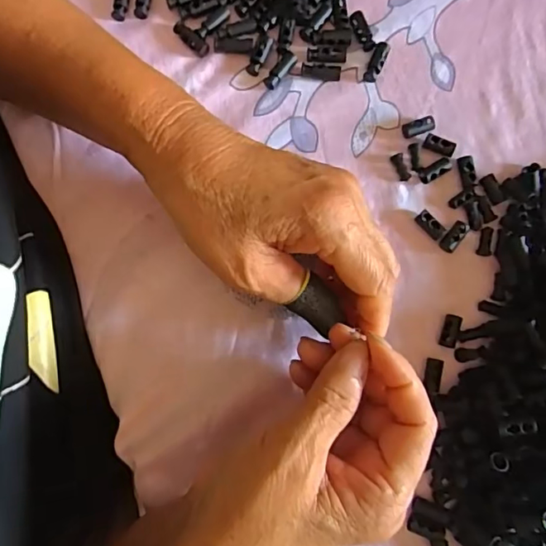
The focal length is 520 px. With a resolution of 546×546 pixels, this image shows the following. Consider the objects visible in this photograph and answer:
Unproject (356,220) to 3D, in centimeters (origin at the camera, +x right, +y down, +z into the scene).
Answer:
(3.6, -2.3, 22.6)

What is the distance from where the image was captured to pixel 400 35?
32.8cm

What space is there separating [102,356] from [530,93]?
301mm

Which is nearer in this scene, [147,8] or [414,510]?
[414,510]

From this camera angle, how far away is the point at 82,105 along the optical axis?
24.7cm

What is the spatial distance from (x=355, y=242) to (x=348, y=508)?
0.110 meters

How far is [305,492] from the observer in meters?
0.208

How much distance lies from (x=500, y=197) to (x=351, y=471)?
18.5 centimetres

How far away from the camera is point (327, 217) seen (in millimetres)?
220

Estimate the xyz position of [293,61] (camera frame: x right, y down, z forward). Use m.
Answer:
(0.012, -0.130, 0.320)

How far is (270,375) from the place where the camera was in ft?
0.940

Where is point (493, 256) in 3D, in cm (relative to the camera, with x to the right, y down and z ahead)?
(12.8, -1.0, 30.2)

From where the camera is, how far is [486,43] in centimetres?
32.8

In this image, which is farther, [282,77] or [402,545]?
[282,77]

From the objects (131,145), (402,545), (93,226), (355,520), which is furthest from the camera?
(93,226)

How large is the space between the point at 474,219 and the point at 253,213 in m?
0.151

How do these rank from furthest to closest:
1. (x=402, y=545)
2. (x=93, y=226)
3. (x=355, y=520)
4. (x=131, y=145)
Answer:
(x=93, y=226) > (x=402, y=545) > (x=131, y=145) > (x=355, y=520)

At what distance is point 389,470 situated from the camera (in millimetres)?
218

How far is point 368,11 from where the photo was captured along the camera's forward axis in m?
0.329

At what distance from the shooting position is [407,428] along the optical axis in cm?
22.4

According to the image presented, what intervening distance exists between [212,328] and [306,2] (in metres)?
0.212

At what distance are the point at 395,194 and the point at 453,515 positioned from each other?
0.179 metres

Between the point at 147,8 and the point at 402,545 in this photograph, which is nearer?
the point at 402,545
